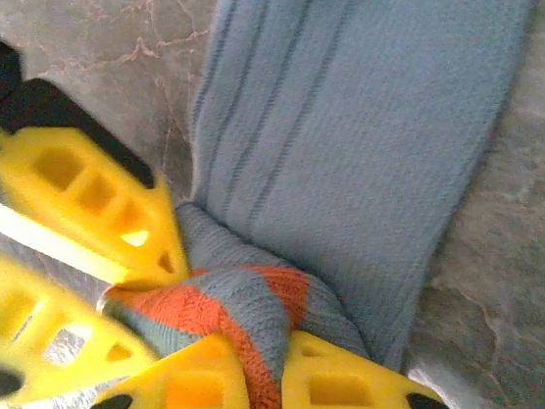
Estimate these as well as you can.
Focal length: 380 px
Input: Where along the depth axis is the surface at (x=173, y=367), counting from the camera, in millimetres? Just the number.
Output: 72
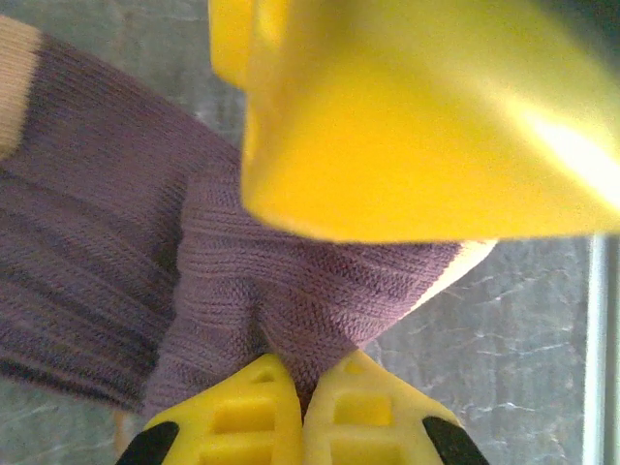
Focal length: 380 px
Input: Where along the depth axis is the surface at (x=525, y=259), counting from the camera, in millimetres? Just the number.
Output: 170
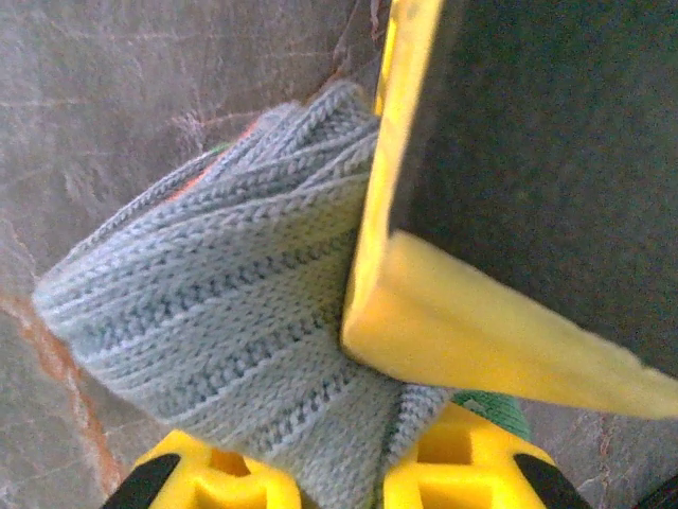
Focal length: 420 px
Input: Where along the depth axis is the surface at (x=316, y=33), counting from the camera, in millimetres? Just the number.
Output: 91
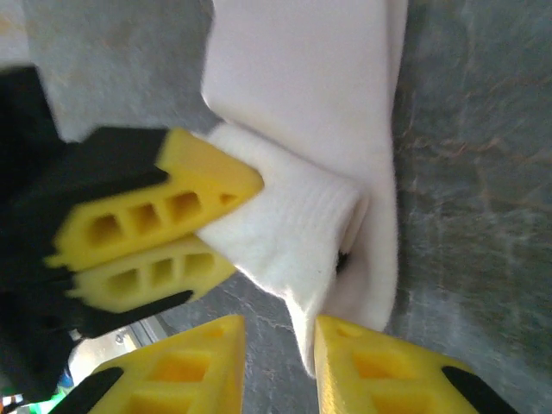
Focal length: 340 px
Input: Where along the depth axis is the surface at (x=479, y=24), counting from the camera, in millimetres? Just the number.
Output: 80
